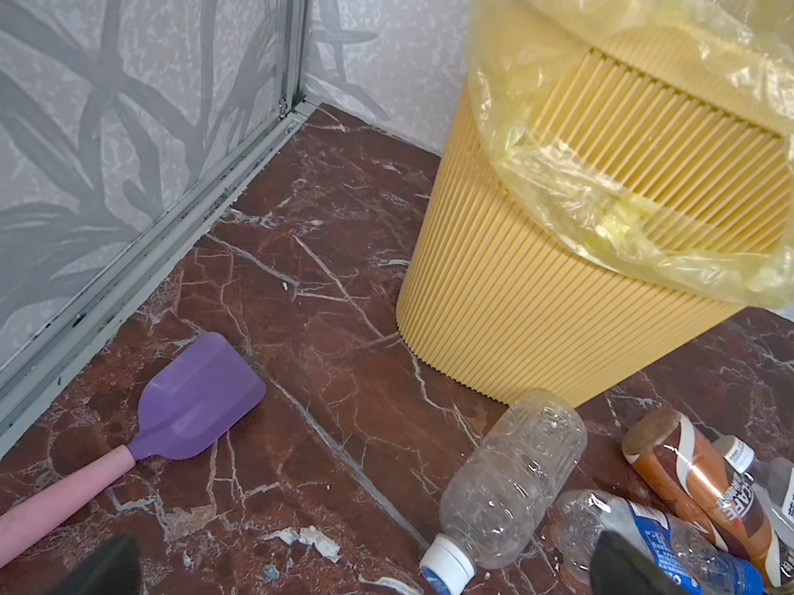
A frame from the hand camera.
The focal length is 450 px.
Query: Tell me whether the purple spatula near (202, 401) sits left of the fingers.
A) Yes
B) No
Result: A
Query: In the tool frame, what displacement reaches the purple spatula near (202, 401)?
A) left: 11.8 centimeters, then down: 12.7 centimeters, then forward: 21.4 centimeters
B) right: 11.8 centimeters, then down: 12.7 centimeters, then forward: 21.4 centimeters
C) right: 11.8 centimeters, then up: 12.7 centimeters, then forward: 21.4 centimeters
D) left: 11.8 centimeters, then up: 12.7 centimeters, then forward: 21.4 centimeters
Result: A
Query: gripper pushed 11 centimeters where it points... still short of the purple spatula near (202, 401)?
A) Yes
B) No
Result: A
